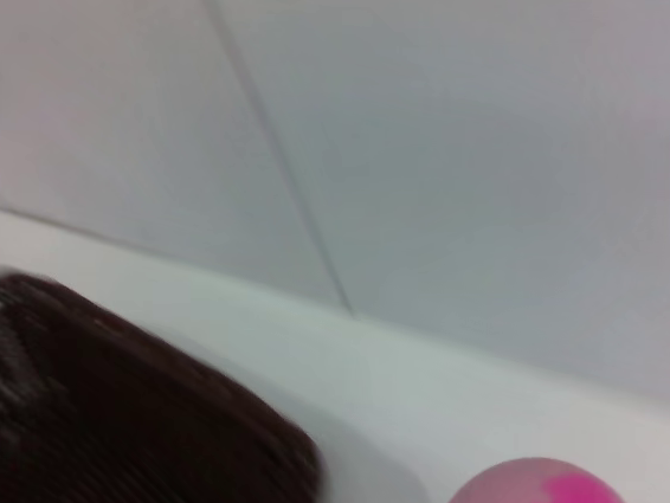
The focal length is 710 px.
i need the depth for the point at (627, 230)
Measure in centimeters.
30.1 centimeters
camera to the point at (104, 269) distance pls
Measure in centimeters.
68.7 centimeters
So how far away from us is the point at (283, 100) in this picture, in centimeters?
36.6 centimeters
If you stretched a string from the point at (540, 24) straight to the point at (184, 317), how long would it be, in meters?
0.429 meters
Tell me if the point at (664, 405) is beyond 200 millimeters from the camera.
yep
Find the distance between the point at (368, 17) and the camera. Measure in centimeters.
29.2 centimeters
